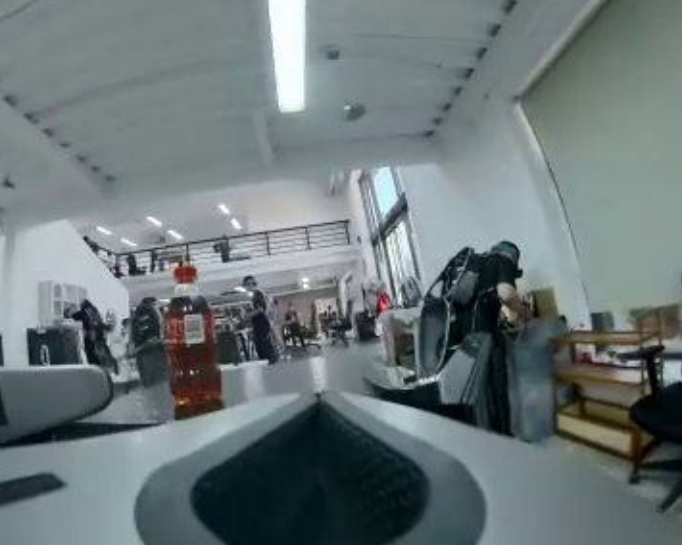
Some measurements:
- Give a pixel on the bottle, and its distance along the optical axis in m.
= (x=193, y=355), 0.30 metres
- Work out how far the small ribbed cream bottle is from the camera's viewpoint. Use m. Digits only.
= small ribbed cream bottle not visible
